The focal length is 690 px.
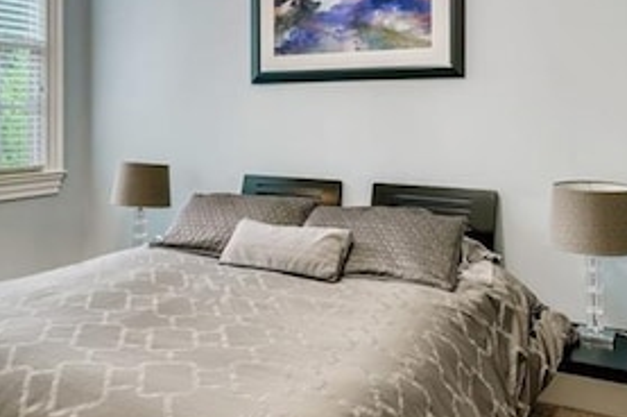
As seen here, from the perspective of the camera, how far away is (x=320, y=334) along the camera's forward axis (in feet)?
7.08

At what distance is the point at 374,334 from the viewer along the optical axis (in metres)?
2.18

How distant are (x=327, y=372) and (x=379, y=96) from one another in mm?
1921

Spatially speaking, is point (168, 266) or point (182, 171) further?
point (182, 171)

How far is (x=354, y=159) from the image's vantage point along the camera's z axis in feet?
11.8

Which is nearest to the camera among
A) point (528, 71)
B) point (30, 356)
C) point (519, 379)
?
point (30, 356)

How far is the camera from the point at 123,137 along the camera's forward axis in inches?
168

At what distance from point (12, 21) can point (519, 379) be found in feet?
10.5

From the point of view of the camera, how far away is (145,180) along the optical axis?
3711 millimetres

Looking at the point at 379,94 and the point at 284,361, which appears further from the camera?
the point at 379,94

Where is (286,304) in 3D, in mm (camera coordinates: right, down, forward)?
(-106, 325, 2450)

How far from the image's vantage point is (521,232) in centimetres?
328

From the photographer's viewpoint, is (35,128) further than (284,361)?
Yes

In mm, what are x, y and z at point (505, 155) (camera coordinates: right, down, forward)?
(852, -257, 3266)

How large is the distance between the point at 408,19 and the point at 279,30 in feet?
2.32

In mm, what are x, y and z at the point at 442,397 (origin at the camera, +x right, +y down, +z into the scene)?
(351, 526, 2109)

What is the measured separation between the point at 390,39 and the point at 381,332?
1.71 metres

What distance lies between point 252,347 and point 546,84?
1.89m

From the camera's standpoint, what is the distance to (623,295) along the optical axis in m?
3.13

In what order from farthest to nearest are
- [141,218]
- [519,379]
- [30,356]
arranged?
[141,218] > [519,379] > [30,356]

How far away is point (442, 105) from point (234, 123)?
3.89 ft

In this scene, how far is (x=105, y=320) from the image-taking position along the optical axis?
2.15 m

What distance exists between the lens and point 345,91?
3558 mm
